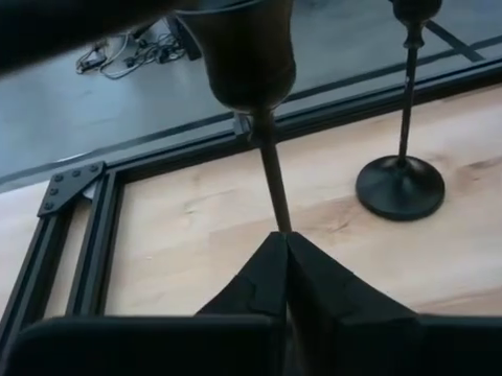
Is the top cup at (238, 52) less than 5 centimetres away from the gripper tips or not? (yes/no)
no
